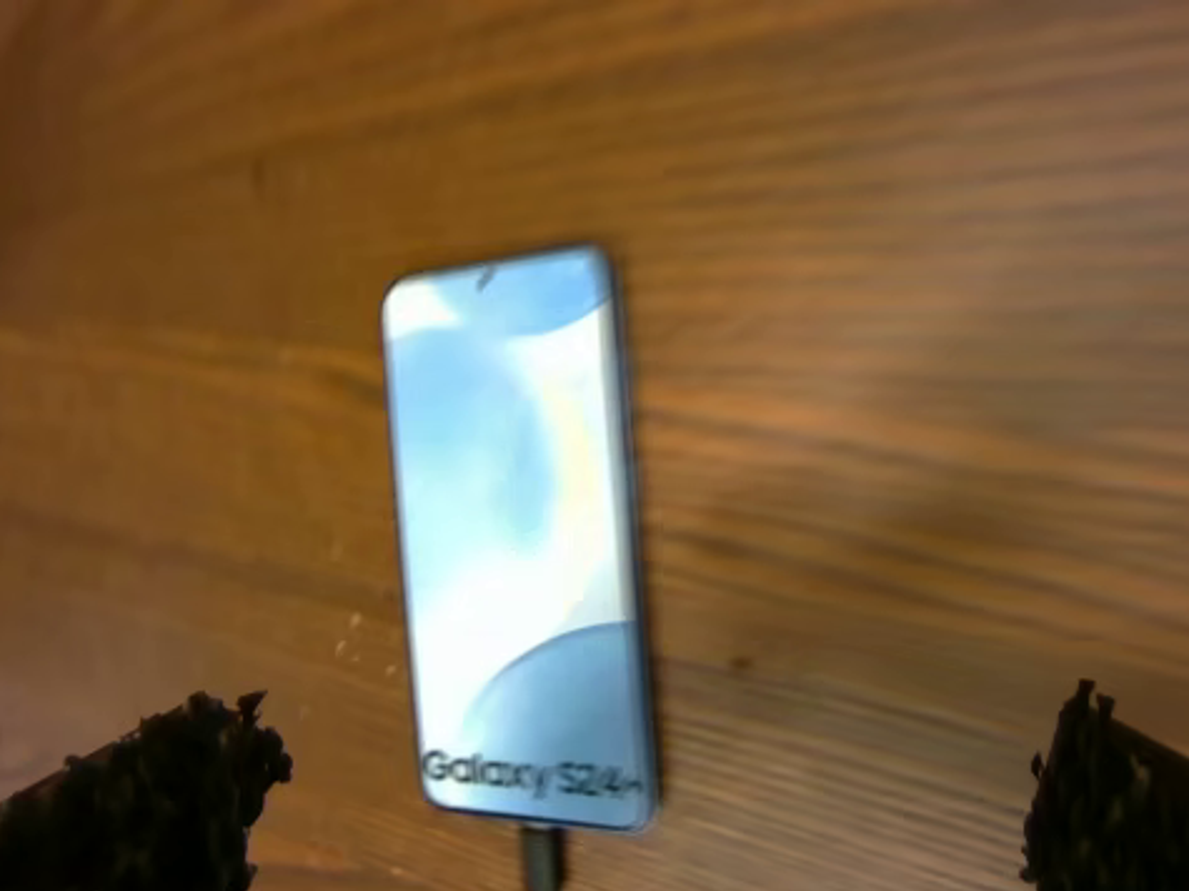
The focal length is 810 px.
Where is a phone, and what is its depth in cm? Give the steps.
Location: (504, 354)
Opposite edges: (498, 262), (539, 821)
Span in the image = sqrt((539 - 498)^2 + (821 - 262)^2) = 561 px
True span: about 15.5 cm
Depth = focal length * true span / span in the image = 810 * 15.5 / 561 = 22.4 cm
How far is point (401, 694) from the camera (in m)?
0.255
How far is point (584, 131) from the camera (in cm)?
22.6
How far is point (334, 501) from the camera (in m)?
0.262
